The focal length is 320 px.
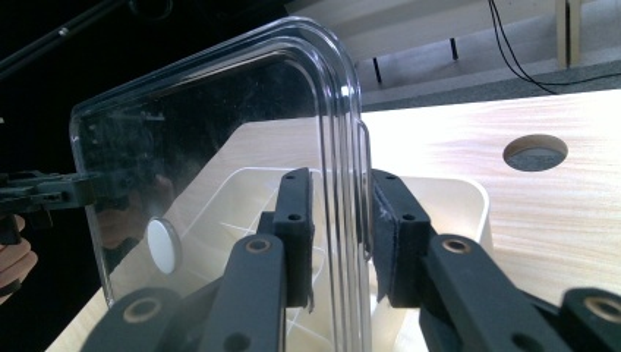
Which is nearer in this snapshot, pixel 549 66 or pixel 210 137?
pixel 210 137

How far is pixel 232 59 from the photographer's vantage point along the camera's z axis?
0.13 meters

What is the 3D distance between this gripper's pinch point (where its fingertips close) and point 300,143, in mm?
38

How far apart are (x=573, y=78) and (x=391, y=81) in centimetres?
82.6

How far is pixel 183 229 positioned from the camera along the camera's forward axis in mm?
226

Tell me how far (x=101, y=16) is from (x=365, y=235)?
1434mm

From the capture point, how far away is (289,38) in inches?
3.72

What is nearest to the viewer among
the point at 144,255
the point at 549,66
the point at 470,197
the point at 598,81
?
the point at 470,197

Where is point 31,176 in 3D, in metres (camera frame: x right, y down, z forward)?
(-0.265, 0.001, 0.301)

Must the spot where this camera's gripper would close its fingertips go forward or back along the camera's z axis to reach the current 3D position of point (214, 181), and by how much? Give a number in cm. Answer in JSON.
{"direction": "forward", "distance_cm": 8.4}

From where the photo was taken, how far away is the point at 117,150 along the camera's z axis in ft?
0.85

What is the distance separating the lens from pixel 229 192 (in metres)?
0.19

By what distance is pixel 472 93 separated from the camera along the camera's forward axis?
55.96 inches

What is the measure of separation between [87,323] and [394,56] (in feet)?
6.49

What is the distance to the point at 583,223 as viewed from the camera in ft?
0.77

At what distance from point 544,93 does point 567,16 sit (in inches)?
10.38

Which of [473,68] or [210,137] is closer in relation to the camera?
[210,137]

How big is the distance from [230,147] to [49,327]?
51.60 inches

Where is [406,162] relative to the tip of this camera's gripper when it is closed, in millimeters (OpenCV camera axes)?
(104, -22, 259)

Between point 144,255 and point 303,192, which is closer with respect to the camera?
point 303,192

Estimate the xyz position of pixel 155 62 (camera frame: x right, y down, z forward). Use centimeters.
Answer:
(-62.2, -45.7, 128.0)

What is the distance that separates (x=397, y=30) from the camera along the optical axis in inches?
57.01

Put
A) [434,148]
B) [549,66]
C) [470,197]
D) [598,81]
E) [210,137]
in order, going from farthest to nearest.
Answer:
[549,66]
[598,81]
[434,148]
[470,197]
[210,137]

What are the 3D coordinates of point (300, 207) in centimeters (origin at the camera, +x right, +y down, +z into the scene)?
(-0.2, 0.8, 8.1)

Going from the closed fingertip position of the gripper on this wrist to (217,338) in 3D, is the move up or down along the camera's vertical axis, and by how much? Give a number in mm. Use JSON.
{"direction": "down", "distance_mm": 17}

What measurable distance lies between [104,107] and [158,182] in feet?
0.26

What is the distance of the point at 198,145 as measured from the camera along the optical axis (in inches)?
7.71
